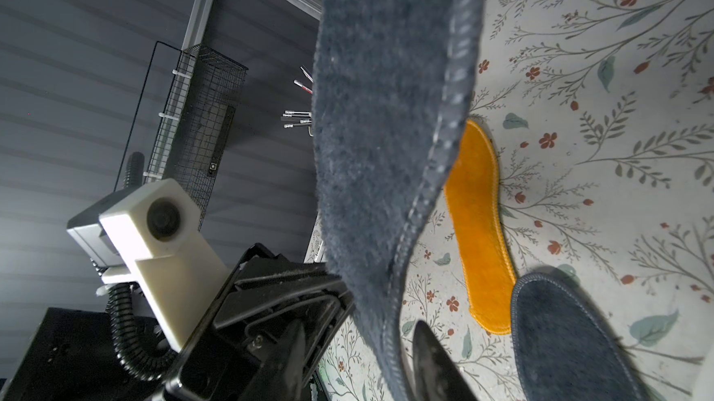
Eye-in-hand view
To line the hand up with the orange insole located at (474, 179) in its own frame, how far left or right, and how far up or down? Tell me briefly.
Move the gripper 13.7 centimetres right and 6.0 centimetres down.
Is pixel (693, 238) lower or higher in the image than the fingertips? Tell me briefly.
Pixel (693, 238) is higher in the image.
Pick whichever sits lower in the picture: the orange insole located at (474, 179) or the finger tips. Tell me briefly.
In the picture, the finger tips appear lower than the orange insole located at (474, 179).
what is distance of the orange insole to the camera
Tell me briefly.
It's about 33.4 centimetres away.
